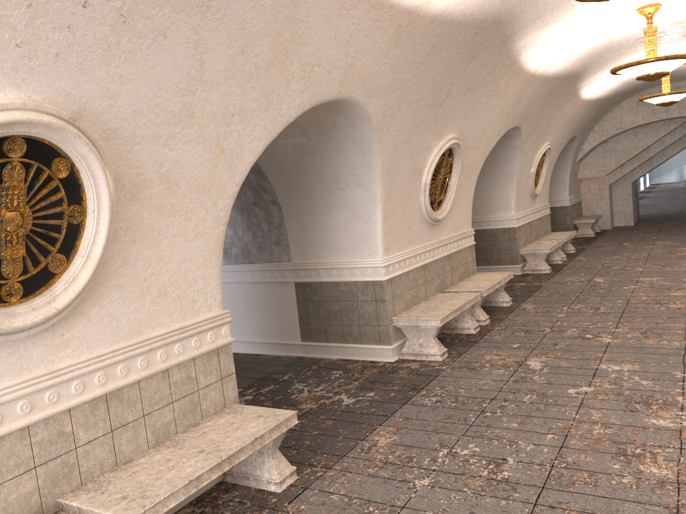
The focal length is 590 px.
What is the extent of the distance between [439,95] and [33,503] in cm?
558

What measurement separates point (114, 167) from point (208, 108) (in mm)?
775

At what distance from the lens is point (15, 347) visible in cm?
316

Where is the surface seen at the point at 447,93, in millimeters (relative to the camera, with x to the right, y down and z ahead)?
(1232, -1924, 6980)

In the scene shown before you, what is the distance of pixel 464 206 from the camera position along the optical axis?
30.5ft

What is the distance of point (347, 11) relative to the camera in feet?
14.4

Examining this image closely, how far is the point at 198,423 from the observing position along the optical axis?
427cm

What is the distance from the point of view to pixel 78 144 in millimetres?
3119

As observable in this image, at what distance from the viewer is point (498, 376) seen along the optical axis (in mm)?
6082

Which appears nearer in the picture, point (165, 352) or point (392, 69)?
point (165, 352)

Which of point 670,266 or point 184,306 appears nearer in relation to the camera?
point 184,306

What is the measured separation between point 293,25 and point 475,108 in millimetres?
4572

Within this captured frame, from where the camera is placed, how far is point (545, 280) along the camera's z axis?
11179mm

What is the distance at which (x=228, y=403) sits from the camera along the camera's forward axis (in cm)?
457

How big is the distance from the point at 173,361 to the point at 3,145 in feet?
5.98

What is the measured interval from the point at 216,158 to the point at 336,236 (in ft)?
10.2

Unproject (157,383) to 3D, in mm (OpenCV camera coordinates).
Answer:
(-1243, 848, 3988)

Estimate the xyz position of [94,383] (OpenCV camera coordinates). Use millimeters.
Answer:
(-1495, 762, 3568)

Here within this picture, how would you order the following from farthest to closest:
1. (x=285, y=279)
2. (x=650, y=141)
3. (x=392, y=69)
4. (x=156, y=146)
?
(x=650, y=141)
(x=285, y=279)
(x=392, y=69)
(x=156, y=146)

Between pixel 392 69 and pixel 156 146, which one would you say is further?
pixel 392 69

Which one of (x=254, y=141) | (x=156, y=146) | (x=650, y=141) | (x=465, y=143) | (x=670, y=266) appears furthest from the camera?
(x=650, y=141)

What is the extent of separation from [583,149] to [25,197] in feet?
55.2

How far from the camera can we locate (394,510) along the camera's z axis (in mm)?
3775
